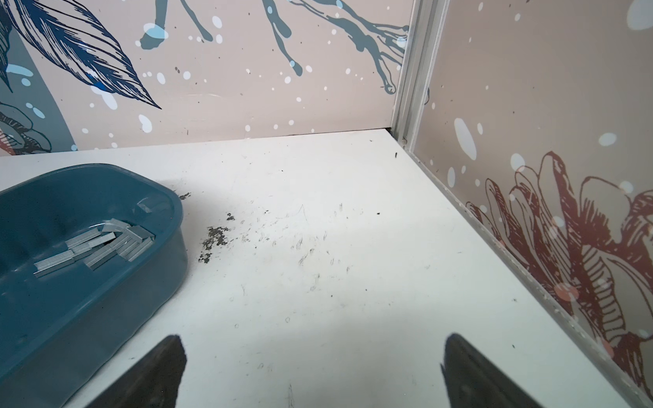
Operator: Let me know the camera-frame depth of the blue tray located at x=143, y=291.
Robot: 178 mm
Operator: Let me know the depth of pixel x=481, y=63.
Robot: 332 mm
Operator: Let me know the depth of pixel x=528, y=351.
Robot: 207 mm
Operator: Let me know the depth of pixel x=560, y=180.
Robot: 262 mm
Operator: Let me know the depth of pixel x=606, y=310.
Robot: 245 mm
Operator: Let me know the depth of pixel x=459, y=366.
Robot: 88 mm
